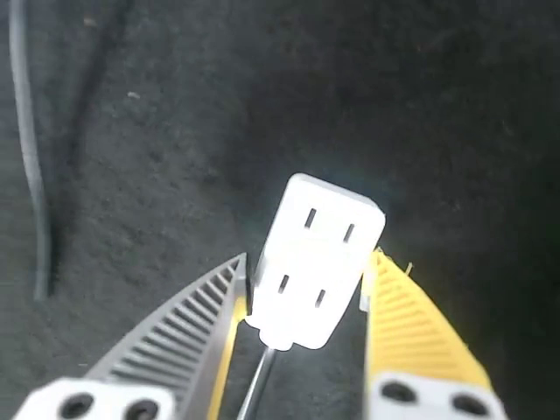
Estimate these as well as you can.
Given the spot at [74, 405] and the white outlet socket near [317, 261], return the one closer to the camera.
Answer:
the spot at [74, 405]
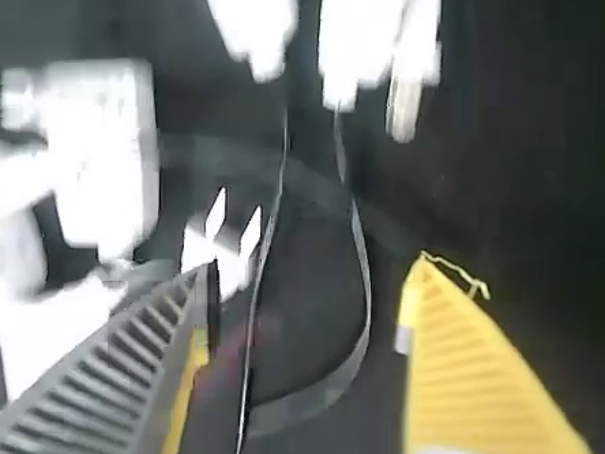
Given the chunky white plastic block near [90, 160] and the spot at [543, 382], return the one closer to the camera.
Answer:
the chunky white plastic block near [90, 160]
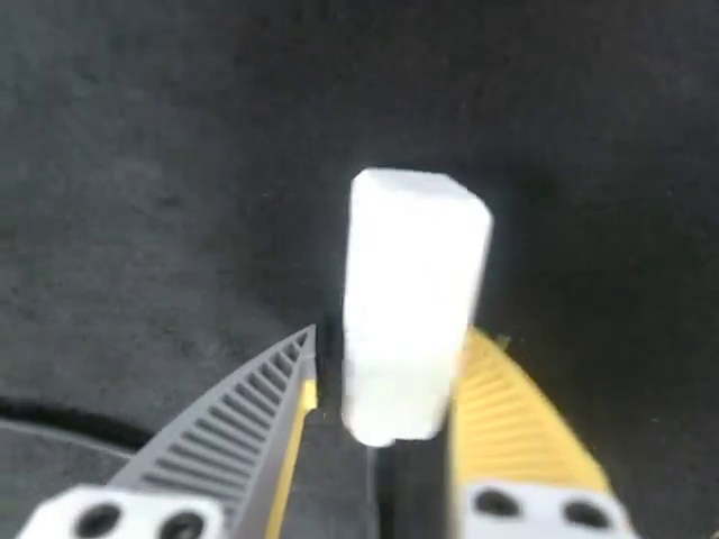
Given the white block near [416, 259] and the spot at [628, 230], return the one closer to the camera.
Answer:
the white block near [416, 259]
